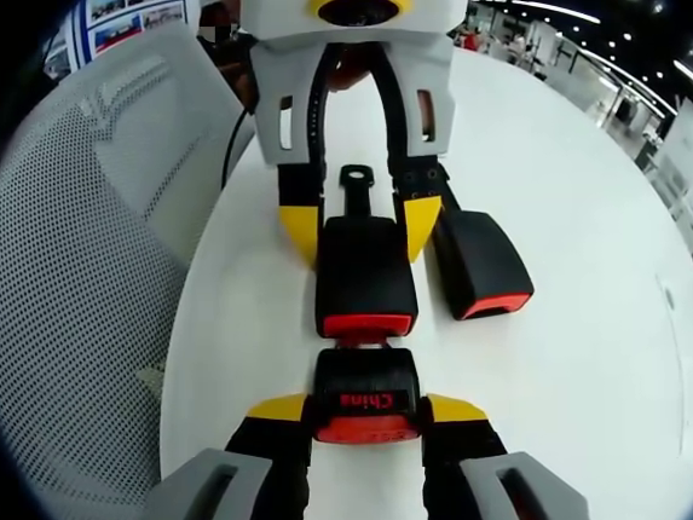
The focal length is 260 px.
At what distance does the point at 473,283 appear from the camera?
0.132m

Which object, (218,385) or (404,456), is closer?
(404,456)

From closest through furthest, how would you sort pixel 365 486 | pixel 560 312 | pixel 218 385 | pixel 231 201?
pixel 365 486 < pixel 218 385 < pixel 560 312 < pixel 231 201

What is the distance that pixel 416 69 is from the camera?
99 millimetres

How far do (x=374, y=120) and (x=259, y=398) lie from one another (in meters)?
0.320

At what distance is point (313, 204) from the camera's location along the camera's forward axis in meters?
0.140

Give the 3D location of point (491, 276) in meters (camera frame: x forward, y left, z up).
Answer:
(0.134, -0.085, -0.009)

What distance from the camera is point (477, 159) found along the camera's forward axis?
0.256 m

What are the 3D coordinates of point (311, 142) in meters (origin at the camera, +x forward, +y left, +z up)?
(0.122, 0.018, 0.061)

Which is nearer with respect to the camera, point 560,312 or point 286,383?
point 286,383

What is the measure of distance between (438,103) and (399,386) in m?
0.143

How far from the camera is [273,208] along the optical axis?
205mm

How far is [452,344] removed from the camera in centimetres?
14.4

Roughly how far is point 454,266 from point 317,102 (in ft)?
0.397

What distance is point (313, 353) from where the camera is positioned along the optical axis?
5.60 inches

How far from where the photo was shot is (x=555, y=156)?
0.969 ft

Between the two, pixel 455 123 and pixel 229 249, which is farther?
pixel 455 123

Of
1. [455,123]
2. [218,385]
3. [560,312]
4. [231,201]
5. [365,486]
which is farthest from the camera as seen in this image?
[455,123]

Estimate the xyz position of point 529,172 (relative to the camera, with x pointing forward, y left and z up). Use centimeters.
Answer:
(25.4, -23.1, 11.6)

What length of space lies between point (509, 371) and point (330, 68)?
0.206 meters

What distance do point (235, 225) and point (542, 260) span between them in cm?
26.5

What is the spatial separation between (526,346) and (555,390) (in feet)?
0.145

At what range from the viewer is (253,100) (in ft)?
0.354
